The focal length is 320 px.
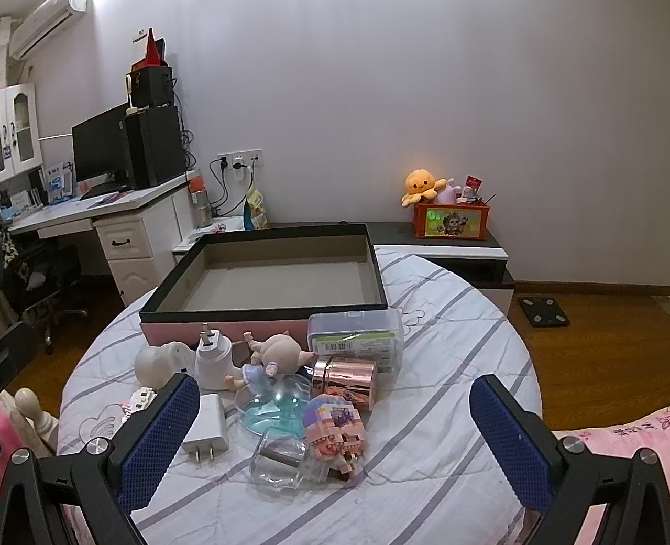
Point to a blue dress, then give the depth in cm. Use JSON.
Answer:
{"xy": [269, 358], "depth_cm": 28.1}

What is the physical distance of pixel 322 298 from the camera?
43.1 cm

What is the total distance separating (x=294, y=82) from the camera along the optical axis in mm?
1319

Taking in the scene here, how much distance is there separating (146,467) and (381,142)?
153.4 cm

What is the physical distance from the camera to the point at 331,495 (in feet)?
0.64

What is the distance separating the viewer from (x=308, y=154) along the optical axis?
1.48 metres

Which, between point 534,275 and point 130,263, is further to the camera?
point 534,275

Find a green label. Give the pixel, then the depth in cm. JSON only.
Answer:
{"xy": [358, 338], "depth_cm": 28.9}

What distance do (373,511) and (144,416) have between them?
0.18 meters

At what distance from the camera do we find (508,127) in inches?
50.97

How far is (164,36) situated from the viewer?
120.7 cm

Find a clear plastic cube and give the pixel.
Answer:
[281,459]

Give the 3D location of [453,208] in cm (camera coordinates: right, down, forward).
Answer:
(50.9, -27.9, 131.1)

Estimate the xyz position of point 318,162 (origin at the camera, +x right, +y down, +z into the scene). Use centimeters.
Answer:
(-7.8, -52.9, 149.6)

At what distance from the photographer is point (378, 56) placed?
1229 millimetres

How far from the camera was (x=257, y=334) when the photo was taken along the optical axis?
1.075 feet

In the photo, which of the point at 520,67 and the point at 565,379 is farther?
the point at 520,67

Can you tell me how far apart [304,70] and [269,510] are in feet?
5.16

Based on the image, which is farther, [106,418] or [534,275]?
[534,275]

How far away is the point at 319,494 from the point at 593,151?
1.95m
